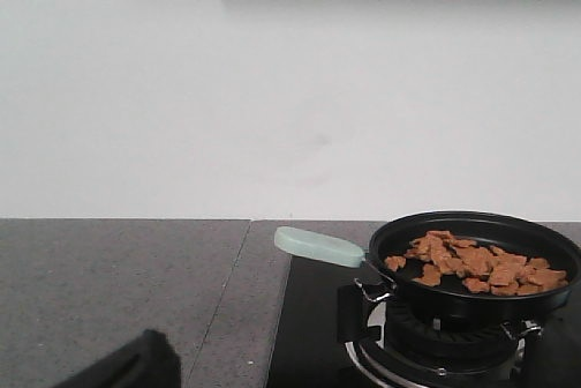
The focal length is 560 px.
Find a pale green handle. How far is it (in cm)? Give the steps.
Pixel: (301, 243)
Edges: (274, 236), (363, 257)
Size in the image = sqrt((363 - 274)^2 + (257 - 236)^2) = 91 px
Real size: about 6.3 cm
Distance = focal length * real size / size in the image = 560 * 6.3 / 91 = 38.8 cm
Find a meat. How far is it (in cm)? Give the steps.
Pixel: (492, 270)
Edges: (404, 253), (566, 278)
Size in the image = sqrt((566 - 404)^2 + (278 - 253)^2) = 164 px
Real size: about 13.0 cm
Distance = focal length * real size / size in the image = 560 * 13.0 / 164 = 44.4 cm
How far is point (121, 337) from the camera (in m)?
0.480
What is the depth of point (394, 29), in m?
0.622
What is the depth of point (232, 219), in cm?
71.6
